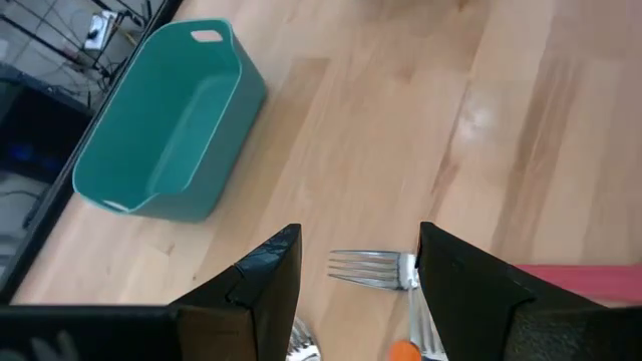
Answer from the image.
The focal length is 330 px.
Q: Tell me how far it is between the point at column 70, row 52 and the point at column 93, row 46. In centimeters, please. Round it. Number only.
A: 31
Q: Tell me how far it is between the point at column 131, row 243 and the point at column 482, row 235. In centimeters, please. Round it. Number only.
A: 36
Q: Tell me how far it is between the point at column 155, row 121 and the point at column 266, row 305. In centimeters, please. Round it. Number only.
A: 38
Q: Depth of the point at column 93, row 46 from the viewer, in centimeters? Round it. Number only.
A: 255
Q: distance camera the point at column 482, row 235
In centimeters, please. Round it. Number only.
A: 21
